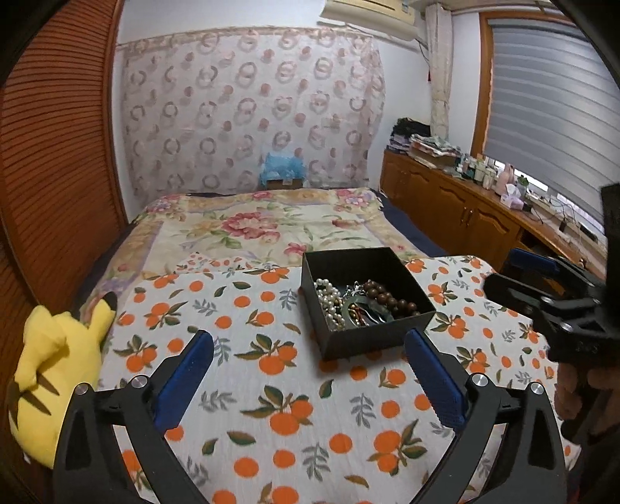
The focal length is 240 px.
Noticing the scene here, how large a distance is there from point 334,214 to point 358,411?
1117mm

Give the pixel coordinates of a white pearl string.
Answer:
(328, 301)

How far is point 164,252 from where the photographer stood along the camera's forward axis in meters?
0.811

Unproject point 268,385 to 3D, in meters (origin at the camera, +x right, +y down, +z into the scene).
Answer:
(-0.042, 0.122, 0.215)

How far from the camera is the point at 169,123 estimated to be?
1447 mm

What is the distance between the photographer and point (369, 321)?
0.290 m

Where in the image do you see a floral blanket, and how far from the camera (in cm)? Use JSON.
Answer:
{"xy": [264, 229], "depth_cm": 104.4}

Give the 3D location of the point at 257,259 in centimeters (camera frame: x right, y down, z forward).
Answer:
(-19.2, -1.7, 85.0)

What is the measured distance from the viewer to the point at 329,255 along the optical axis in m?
0.311

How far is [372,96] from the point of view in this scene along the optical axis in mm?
1703

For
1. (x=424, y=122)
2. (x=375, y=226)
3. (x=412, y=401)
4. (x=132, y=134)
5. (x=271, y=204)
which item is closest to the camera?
(x=412, y=401)

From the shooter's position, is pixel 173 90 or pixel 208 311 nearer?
pixel 208 311

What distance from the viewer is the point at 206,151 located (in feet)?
5.559

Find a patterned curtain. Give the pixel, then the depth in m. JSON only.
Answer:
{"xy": [252, 109], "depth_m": 1.607}

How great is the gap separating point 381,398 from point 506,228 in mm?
1343

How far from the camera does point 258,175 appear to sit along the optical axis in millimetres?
1961

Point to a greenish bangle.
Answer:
(359, 306)

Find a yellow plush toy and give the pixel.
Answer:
(58, 372)

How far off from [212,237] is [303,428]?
92.5 cm

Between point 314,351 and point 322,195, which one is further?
point 322,195

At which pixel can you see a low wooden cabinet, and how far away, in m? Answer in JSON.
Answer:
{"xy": [457, 209], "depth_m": 1.350}

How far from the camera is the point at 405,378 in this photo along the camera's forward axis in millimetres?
227

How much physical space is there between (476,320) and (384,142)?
7.197ft
